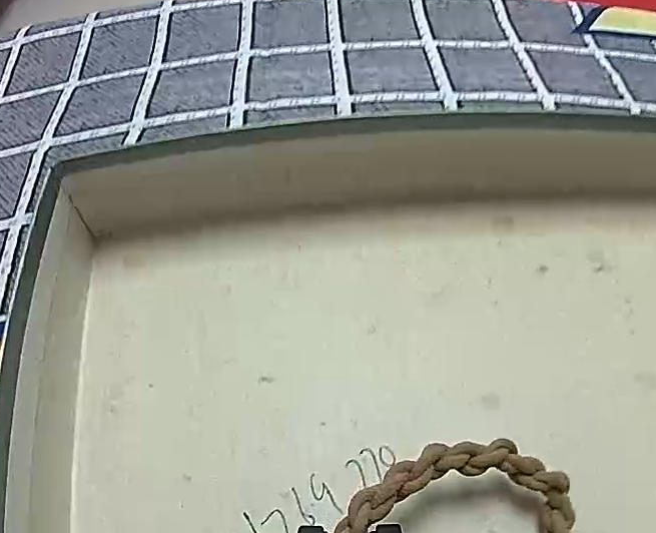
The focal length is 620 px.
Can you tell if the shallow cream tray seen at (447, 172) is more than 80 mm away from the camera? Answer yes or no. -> Yes.
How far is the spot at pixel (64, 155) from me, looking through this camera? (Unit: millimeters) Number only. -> 220
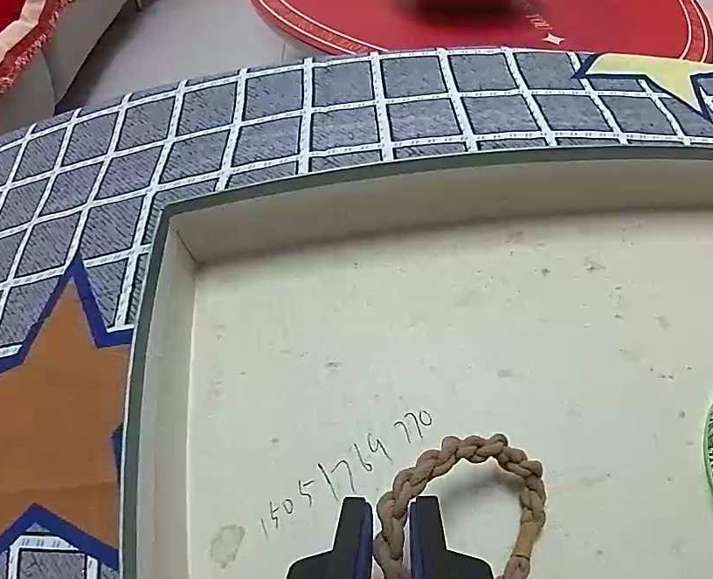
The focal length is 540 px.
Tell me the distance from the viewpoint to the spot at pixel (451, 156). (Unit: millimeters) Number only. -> 191
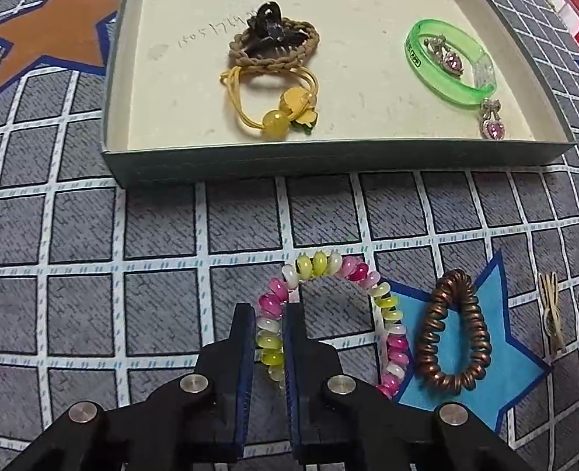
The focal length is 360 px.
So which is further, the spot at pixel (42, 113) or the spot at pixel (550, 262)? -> spot at pixel (550, 262)
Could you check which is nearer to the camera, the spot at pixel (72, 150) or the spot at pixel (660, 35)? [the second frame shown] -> spot at pixel (72, 150)
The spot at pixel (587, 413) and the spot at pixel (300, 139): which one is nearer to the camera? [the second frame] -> spot at pixel (587, 413)
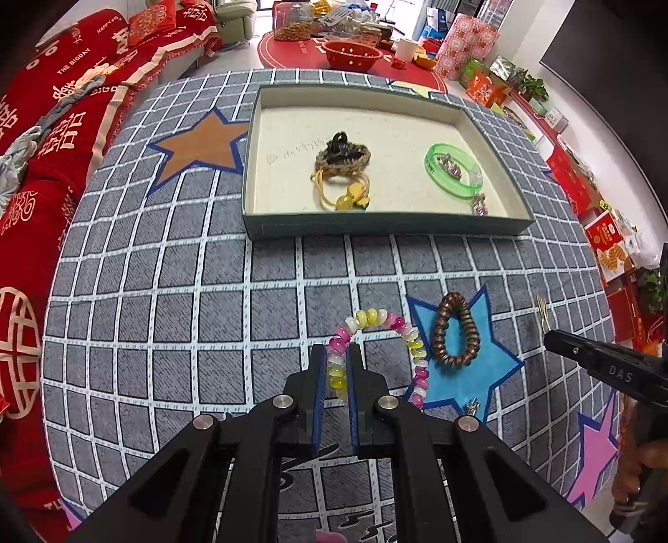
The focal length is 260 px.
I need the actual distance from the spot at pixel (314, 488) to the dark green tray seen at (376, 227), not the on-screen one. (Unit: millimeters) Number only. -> 200
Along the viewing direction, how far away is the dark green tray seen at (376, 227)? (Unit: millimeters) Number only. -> 199
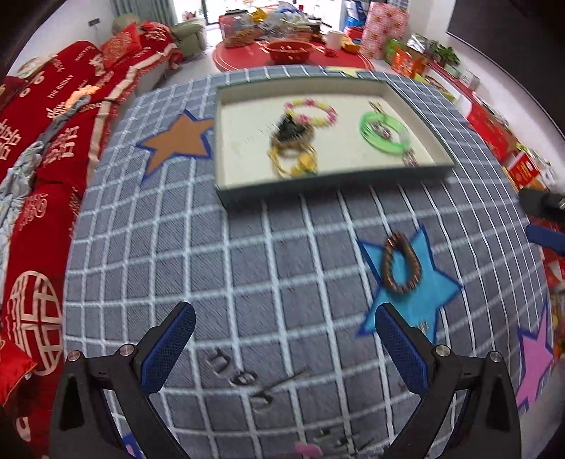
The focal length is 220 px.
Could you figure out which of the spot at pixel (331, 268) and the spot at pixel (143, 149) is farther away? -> spot at pixel (143, 149)
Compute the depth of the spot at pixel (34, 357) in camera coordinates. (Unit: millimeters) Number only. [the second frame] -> 206
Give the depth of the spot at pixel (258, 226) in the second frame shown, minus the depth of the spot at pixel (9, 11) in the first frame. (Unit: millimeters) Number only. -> -1256
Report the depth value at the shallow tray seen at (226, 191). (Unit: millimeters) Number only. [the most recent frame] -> 180
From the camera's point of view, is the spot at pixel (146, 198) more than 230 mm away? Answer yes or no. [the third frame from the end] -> No.
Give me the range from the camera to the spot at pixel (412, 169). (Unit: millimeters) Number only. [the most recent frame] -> 197
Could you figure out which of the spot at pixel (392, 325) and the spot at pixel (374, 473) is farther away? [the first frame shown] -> spot at pixel (392, 325)
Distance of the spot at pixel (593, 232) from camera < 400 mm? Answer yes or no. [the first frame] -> Yes.
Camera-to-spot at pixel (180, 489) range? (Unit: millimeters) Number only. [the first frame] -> 140
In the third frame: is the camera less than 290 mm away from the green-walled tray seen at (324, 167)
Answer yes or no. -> Yes.
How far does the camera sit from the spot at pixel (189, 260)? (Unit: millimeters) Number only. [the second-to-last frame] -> 179
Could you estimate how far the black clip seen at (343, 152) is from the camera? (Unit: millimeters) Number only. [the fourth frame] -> 217
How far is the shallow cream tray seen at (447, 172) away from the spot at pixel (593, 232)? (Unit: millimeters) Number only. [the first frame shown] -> 50
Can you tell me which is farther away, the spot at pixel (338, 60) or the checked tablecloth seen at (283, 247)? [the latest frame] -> spot at pixel (338, 60)
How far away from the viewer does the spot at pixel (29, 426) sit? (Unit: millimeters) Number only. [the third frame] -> 116
